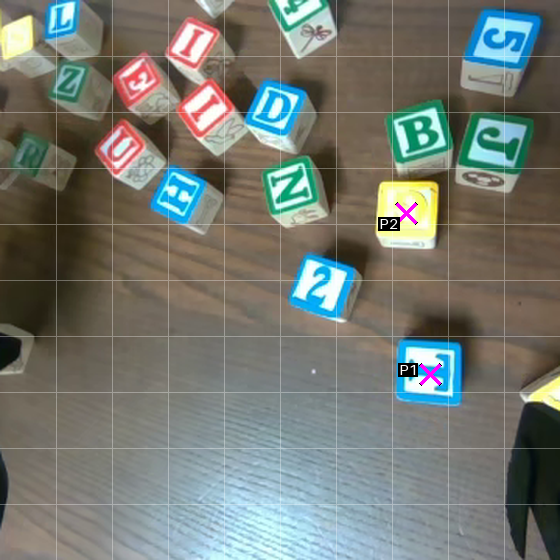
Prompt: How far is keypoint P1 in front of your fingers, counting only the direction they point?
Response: 5.3 inches

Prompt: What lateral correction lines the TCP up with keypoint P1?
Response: right by 3.6 inches

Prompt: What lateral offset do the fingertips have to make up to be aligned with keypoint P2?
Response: right by 3.3 inches

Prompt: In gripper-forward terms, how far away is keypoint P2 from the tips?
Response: 7.2 inches

